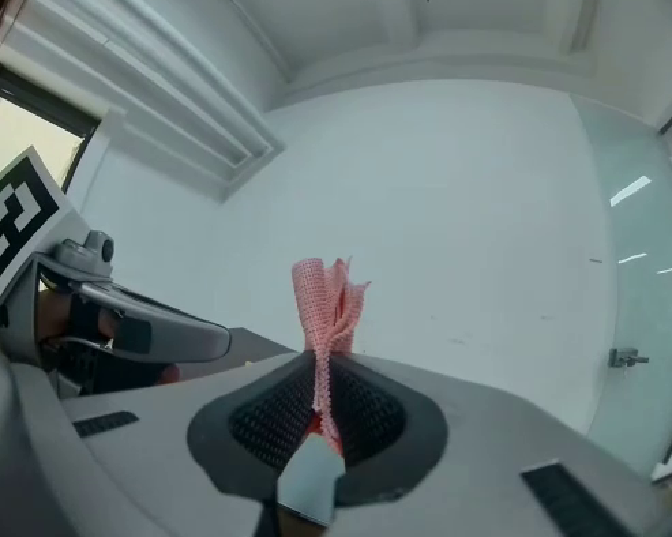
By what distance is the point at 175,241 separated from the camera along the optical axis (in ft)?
4.111

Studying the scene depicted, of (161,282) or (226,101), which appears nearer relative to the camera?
(226,101)

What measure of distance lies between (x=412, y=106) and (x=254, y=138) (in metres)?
1.165

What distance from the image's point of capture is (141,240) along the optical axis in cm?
101.8

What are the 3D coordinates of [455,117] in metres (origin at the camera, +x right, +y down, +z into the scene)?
(0.759, -0.901, 0.999)

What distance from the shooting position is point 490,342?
2.600 feet

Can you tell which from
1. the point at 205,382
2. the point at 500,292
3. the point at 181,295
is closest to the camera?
the point at 205,382

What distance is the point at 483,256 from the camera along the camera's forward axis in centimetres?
86.8

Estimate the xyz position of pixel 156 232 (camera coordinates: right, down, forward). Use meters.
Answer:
(-1.227, -0.225, 1.111)

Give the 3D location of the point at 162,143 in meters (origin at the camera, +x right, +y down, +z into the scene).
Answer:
(-1.198, -0.851, 1.006)

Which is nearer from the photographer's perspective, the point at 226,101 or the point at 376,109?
the point at 226,101

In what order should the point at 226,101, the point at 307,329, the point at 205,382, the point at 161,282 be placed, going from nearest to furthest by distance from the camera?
the point at 205,382, the point at 307,329, the point at 226,101, the point at 161,282

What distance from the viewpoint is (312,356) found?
108 millimetres

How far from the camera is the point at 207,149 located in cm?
130.5

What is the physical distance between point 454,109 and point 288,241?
1.366 m

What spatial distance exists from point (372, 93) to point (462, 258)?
4.396 ft

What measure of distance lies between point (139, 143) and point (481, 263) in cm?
209.9

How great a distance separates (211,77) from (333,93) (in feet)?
3.296

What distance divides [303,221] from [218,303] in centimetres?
87.3

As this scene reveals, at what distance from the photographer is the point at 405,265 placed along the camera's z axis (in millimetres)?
987

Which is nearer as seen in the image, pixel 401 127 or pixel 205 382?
pixel 205 382

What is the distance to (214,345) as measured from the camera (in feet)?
0.399

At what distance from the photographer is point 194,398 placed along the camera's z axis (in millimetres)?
52
